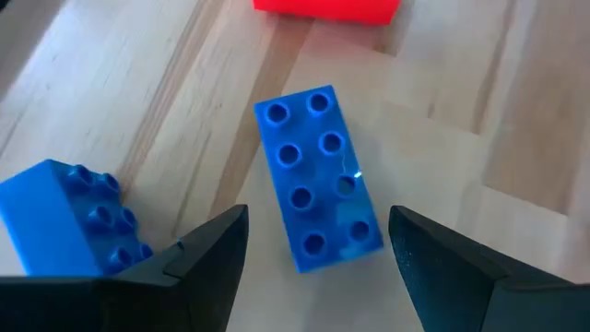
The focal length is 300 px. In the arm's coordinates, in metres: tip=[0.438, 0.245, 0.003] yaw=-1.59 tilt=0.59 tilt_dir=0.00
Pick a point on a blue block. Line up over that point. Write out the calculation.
Blue block: at (317, 177)
Spot straight below the gripper: (324, 220)
Error right in the picture ≈ -0.002 m
Error up in the picture ≈ 0.015 m
Picture right, in the arm's axes = (cos(yaw), sin(yaw)) = (cos(-1.59), sin(-1.59)) = (-0.019, -1.000)
Picture up, in the arm's axes = (-sin(yaw), cos(yaw)) = (1.000, -0.019)
Move = error right × picture right + error up × picture up = -0.002 × (-0.019, -1.000) + 0.015 × (1.000, -0.019) = (0.015, 0.002) m
Target = tip + move = (0.438, 0.245) + (0.015, 0.002) = (0.453, 0.247) m
Length of the move = √(0.015² + 0.002²) = 0.015 m
Lined up before the move (within 0.02 m)? 0.015 < 0.02, so yes
